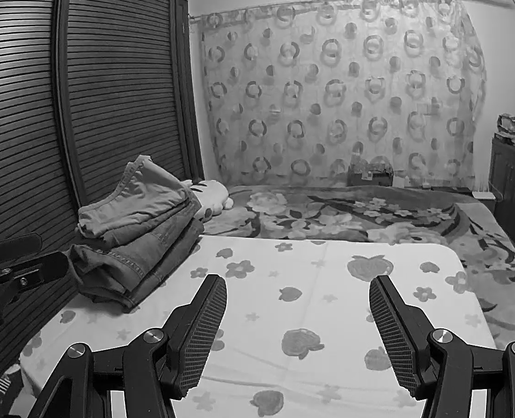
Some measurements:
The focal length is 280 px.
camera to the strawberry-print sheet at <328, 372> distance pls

The camera is 0.29 m from the strawberry-print sheet at <328, 372>.

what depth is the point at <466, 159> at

Its depth is about 1.76 m.

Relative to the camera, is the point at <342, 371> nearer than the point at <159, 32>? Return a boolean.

True

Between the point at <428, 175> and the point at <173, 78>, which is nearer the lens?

I'd say the point at <173, 78>.

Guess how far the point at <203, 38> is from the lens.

Around 2.15 m.

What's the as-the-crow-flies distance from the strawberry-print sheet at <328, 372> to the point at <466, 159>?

2.13 m

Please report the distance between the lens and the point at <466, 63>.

Depth: 1.54 m.

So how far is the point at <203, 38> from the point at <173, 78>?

Around 1.22 m, point to point.

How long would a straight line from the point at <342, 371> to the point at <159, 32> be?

Close to 1.38 m.

